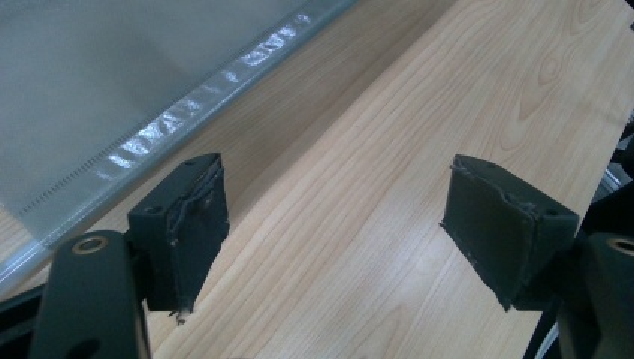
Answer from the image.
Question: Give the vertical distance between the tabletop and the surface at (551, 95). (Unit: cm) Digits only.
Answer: 0.0

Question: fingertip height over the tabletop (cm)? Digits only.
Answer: 11.2

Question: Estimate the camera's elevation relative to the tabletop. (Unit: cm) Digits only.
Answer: 20.8

